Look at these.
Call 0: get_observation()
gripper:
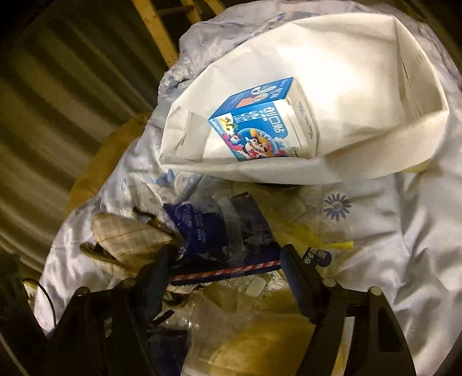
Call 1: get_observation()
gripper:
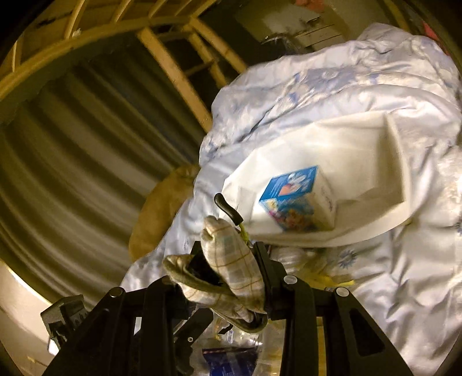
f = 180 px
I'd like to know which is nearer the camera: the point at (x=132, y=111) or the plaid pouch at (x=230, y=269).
plaid pouch at (x=230, y=269)

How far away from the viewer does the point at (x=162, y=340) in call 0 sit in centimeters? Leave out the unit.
10.5

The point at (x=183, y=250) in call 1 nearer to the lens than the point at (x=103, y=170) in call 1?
yes

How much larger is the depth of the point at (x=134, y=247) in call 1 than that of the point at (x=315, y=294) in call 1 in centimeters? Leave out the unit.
73.4

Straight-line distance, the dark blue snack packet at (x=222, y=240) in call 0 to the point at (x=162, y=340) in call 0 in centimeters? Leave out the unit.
10.4

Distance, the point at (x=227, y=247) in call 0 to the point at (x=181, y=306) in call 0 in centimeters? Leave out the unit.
5.3

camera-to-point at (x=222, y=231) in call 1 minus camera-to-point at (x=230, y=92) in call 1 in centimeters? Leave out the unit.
-44.6

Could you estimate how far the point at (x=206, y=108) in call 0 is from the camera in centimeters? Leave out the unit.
26.6

